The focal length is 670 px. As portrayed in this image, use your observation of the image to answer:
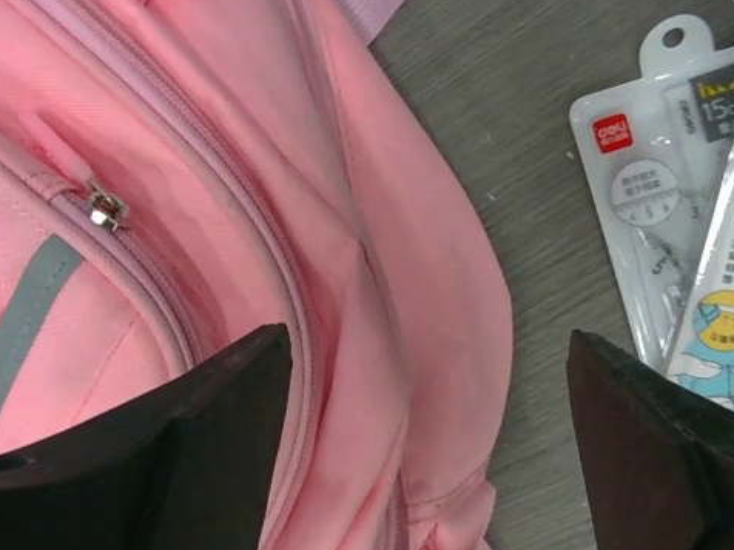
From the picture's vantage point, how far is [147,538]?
0.269ft

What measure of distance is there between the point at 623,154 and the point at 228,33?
144 millimetres

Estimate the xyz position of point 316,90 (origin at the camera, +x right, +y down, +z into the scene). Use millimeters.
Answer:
(-15, -59, 215)

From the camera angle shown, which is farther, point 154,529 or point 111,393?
point 111,393

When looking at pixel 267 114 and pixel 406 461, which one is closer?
pixel 267 114

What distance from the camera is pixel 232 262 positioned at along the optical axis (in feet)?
0.60

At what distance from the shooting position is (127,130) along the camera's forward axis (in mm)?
187

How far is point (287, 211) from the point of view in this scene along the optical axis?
0.18 meters

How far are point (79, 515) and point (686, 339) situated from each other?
0.22 meters

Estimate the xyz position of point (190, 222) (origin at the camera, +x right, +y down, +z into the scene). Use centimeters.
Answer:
(-4.7, -1.4, 18.5)

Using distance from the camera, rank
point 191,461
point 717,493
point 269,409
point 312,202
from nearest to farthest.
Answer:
point 717,493, point 191,461, point 269,409, point 312,202

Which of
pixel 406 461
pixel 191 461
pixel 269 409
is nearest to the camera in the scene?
pixel 191 461

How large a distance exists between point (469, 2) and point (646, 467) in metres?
0.21

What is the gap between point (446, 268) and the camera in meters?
0.23

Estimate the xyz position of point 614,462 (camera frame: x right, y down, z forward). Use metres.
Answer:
(0.042, 0.032, 0.110)

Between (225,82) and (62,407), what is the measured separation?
3.94 inches

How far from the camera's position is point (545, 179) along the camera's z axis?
253 millimetres

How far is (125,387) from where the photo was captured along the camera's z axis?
0.627ft

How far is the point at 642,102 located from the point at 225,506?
7.94 inches

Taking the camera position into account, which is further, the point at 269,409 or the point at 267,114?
the point at 267,114

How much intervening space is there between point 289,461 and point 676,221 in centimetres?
16.0

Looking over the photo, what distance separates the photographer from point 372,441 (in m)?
0.19

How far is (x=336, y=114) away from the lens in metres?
0.22
